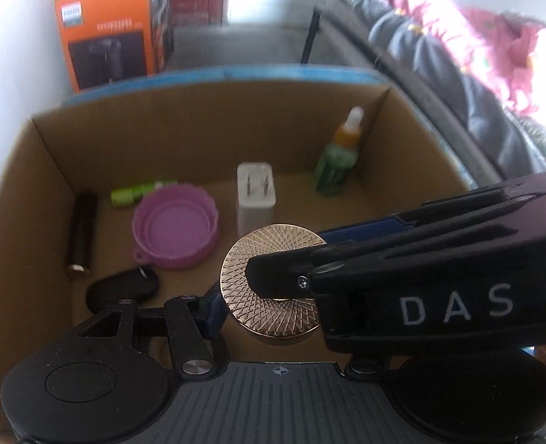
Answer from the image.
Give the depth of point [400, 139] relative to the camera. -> 22.2 centimeters
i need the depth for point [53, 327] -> 13.8 centimeters
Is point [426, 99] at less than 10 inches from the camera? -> no
